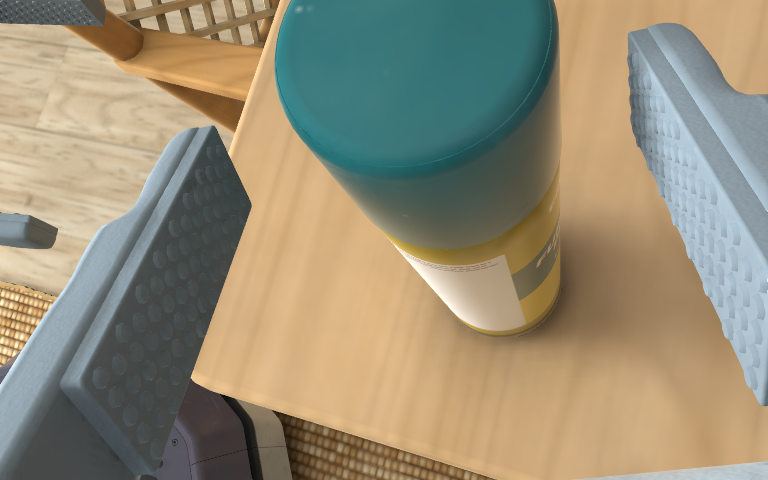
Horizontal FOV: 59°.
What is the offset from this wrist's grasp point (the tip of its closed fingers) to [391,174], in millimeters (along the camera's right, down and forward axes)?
(-6, 14, -23)

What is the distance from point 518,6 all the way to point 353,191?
4.8 cm

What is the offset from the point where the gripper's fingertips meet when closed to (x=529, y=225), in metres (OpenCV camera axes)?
(0.029, 0.022, 0.029)

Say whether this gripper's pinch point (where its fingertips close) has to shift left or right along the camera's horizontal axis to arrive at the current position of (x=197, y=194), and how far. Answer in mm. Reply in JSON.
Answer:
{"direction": "left", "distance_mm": 43}

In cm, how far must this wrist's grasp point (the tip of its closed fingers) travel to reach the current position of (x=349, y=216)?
21.2

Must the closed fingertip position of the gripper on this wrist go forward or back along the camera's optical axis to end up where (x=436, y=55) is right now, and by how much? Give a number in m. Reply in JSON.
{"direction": "back", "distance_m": 0.022}

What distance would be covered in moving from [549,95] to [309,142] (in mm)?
45

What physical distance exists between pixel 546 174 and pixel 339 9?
0.059 m

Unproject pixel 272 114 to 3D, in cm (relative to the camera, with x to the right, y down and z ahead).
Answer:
(-6.3, -7.1, 38.3)

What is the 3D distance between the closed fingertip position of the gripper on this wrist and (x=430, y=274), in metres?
0.072

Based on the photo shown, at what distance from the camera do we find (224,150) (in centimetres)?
14.4

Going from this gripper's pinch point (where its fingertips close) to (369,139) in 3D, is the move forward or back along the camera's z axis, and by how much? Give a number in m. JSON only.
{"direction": "back", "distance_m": 0.023}

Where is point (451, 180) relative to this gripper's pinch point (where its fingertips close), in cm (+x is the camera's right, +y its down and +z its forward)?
(0.5, 1.5, -2.0)

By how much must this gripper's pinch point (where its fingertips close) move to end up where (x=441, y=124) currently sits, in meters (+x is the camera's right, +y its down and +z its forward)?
(0.002, 0.006, -0.026)

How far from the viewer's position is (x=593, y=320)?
310mm

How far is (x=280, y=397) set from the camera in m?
0.337

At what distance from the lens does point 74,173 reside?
1.337 m

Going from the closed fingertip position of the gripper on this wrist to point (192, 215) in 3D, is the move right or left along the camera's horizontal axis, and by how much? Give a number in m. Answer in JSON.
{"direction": "left", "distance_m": 0.044}

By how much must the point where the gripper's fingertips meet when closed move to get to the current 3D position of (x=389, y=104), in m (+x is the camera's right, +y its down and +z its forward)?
(-0.007, 0.001, -0.022)

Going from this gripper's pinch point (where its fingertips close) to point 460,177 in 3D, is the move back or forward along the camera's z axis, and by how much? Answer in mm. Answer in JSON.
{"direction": "back", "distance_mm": 20}
